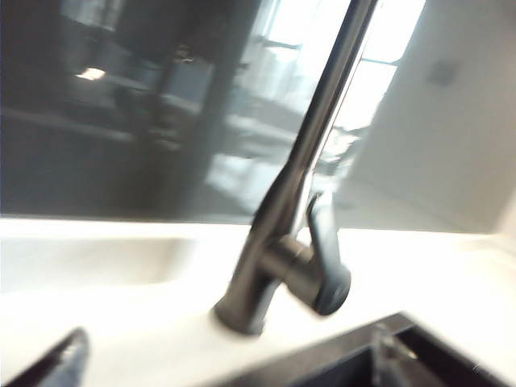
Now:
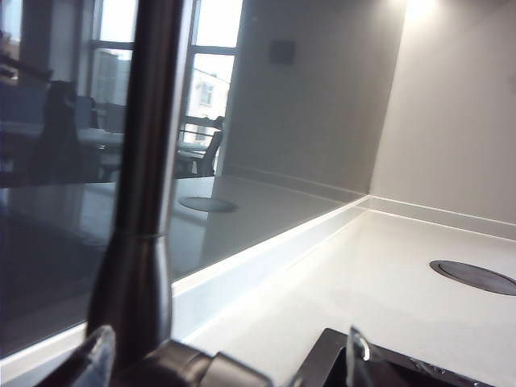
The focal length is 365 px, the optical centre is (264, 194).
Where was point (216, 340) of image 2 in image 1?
hidden
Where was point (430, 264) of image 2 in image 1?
out of view
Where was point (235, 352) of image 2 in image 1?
hidden
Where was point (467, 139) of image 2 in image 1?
out of view
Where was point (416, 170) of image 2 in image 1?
out of view
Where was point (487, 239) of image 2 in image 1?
out of view
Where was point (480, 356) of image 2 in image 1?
out of view
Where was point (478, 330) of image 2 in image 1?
out of view
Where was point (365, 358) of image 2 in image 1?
on the gripper
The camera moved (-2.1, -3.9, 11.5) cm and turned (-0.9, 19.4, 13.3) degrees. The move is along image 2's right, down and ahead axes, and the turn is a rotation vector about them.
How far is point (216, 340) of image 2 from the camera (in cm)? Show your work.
In image 1: hidden, so can't triangulate
Depth ~ 35.5 cm
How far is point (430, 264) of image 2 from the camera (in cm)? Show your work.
In image 1: out of view, so can't triangulate
Depth ~ 72.7 cm
